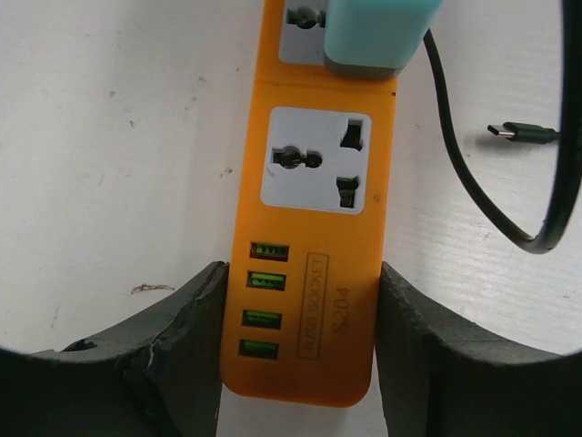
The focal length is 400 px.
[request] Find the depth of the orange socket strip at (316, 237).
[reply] About 4.9 inches from the camera.
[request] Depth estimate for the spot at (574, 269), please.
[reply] The spot at (574, 269) sits about 5.7 inches away.
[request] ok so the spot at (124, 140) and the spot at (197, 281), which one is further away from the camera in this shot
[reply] The spot at (124, 140) is further away.
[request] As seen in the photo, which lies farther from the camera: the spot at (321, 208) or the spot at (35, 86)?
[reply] The spot at (35, 86) is the more distant one.
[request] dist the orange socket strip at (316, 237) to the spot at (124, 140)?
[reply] It's about 3.5 inches.
